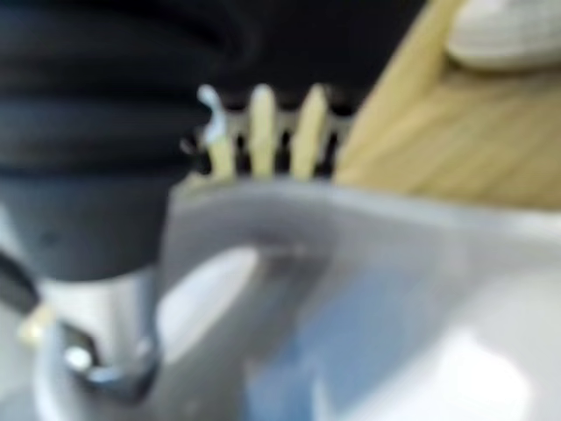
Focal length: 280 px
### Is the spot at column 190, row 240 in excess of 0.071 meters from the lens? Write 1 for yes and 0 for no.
1

